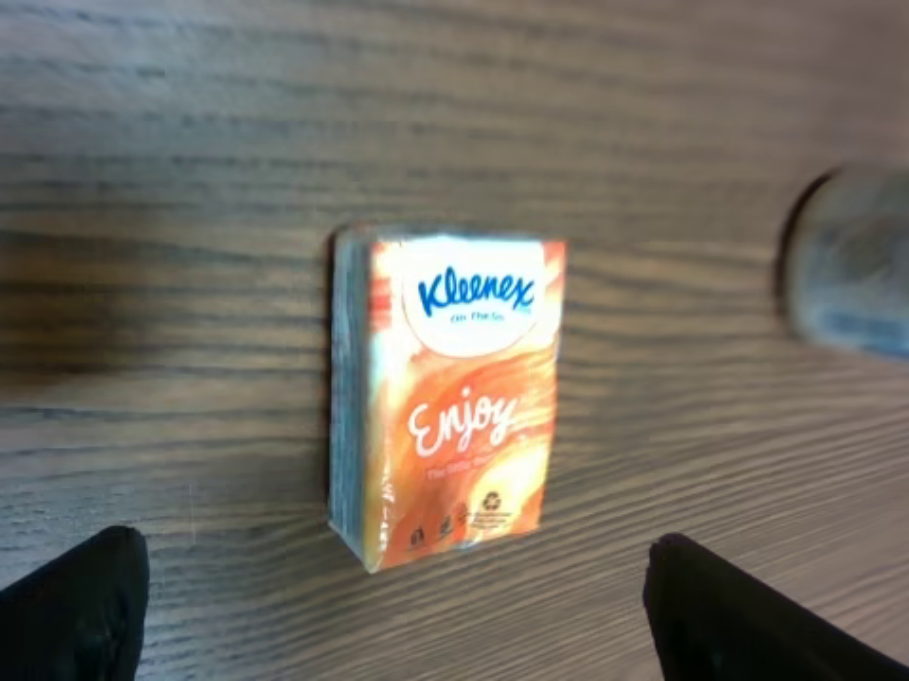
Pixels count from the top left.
Q1. Would sliding the green-lidded jar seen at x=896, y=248 rightward in the image start closing the horizontal gap to the orange Kleenex tissue pack?
A1. no

Q2. Would light from a torch held at the green-lidded jar have to travel left or right across the picture to reach the orange Kleenex tissue pack?
A2. left

Q3. Were both items moved onto the same ray from the camera without changing their distances, which would be the occluded one, the green-lidded jar or the orange Kleenex tissue pack?
A3. the green-lidded jar

